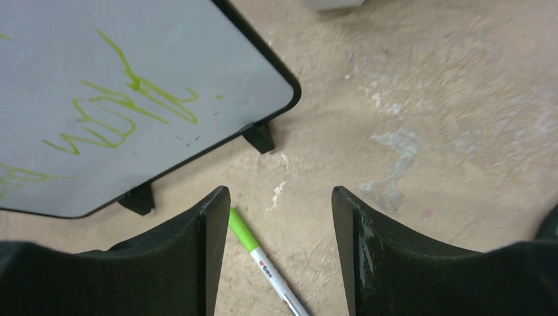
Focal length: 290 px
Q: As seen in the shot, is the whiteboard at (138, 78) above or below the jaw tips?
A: above
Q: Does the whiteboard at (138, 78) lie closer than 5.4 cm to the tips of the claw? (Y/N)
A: N
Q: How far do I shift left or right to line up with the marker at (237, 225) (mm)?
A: left by 38
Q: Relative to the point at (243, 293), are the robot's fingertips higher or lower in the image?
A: higher
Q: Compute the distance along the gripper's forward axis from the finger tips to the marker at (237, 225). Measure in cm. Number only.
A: 4.5
